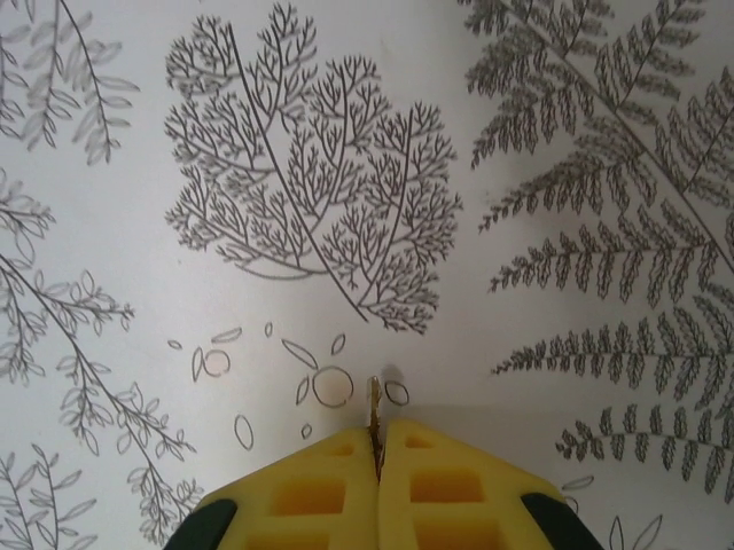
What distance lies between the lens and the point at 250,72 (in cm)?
8.9

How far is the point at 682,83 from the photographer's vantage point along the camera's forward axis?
0.086 metres

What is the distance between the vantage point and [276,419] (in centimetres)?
9.7

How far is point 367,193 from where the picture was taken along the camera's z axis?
0.091 m

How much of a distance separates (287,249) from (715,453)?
0.100 metres

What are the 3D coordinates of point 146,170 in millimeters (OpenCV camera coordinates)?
(-46, -22, 92)

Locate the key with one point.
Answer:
[373, 401]

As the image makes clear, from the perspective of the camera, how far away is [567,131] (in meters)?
0.088

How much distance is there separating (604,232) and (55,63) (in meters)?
0.117

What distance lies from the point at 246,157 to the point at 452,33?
48 mm

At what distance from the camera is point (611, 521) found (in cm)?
9.7

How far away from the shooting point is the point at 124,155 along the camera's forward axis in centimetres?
9.2

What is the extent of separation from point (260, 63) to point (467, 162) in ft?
0.150

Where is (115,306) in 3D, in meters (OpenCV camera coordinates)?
(-0.055, 0.007, 0.096)

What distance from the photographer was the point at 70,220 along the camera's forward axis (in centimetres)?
9.4
